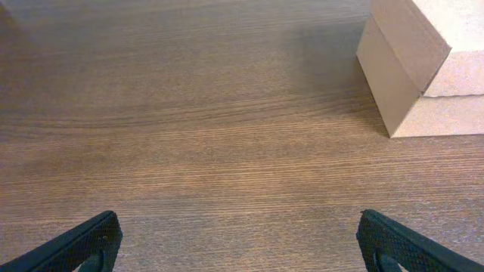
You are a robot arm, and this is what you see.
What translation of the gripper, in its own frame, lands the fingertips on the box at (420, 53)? 13.5 centimeters to the right, 4.8 centimeters up, 12.3 centimeters forward
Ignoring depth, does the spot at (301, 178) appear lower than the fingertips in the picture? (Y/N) N
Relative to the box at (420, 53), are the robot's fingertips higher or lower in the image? lower
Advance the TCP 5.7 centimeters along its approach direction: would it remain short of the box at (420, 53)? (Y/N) Y
